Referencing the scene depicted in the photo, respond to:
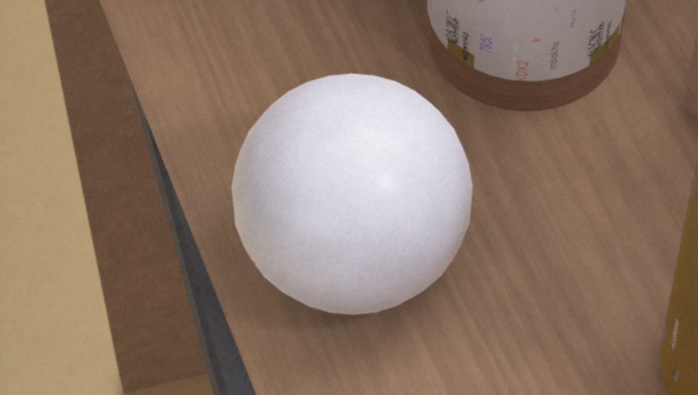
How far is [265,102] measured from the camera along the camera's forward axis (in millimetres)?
671

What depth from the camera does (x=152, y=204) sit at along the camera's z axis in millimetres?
1391

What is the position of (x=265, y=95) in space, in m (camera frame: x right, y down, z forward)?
(-0.026, -0.031, 0.672)

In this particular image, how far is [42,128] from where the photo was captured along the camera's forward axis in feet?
5.59

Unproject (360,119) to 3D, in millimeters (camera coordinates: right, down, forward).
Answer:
(3, -21, 583)

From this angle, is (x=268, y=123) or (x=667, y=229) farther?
(x=667, y=229)

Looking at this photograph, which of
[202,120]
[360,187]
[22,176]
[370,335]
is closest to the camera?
[360,187]

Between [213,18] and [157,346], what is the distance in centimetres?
85.8

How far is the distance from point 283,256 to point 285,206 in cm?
1.5

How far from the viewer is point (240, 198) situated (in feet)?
1.96

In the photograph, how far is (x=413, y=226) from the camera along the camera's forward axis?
58.2cm

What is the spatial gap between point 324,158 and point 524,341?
3.41 inches

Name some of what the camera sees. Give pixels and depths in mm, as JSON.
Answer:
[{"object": "ball", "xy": [351, 193], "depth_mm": 576}]

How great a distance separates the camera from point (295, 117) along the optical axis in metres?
0.59

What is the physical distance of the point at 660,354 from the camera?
0.61m

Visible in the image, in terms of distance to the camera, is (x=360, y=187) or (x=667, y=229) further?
(x=667, y=229)

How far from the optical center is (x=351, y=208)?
22.70 inches

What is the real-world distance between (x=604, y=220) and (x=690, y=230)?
0.316 ft
